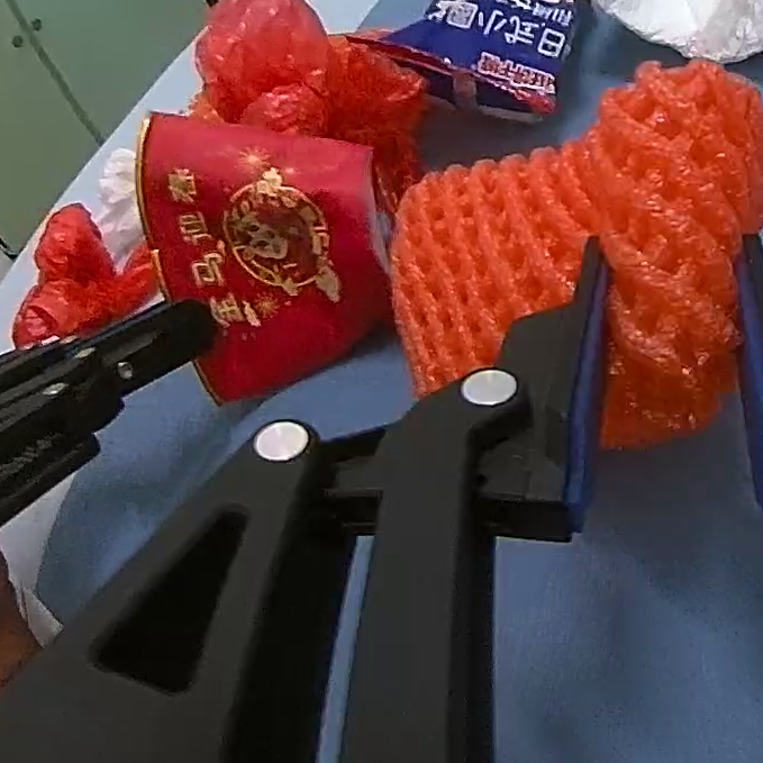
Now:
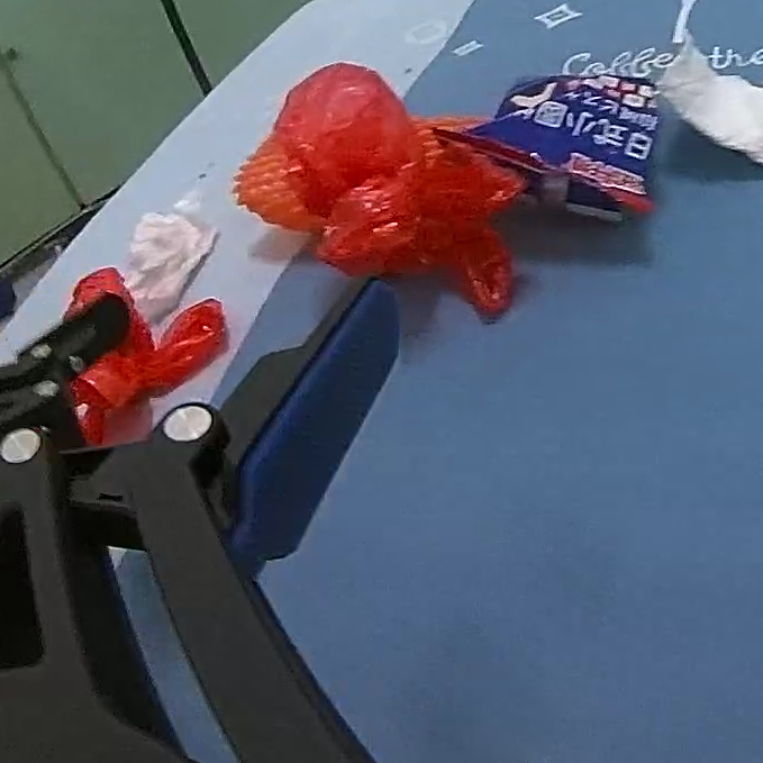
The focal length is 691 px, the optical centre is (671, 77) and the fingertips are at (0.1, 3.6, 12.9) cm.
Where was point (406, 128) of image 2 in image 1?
[316, 36]
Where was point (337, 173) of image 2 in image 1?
[247, 82]
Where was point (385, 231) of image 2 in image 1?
[287, 136]
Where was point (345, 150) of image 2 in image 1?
[255, 58]
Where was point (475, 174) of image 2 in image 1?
[378, 77]
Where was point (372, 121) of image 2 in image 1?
[281, 30]
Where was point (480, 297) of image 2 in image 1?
[388, 205]
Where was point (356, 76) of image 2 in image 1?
out of view
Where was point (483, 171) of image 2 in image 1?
[385, 73]
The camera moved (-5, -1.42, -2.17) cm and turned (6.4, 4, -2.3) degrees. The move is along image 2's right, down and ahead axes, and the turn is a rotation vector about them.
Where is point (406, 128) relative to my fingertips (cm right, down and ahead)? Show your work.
Same point in image 1: (316, 36)
Lens distortion: too large to triangulate
Estimated depth ≈ 24.9 cm
Right of the camera ≈ -10.1 cm
Down from the camera ≈ 1.9 cm
Offset = (right, down, depth) − fingertips = (-10.1, 1.9, 24.9) − (0.1, 3.6, 12.9) = (-10.2, -1.7, 12.0) cm
Would the fingertips close on that exact spot? no
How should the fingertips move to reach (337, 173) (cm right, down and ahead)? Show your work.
Same point in image 1: (247, 82)
Lens distortion: too large to triangulate
Estimated depth ≈ 23.0 cm
Right of the camera ≈ -12.2 cm
Down from the camera ≈ 3.5 cm
Offset = (right, down, depth) − fingertips = (-12.2, 3.5, 23.0) − (0.1, 3.6, 12.9) = (-12.3, -0.1, 10.1) cm
Would the fingertips close on that exact spot? no
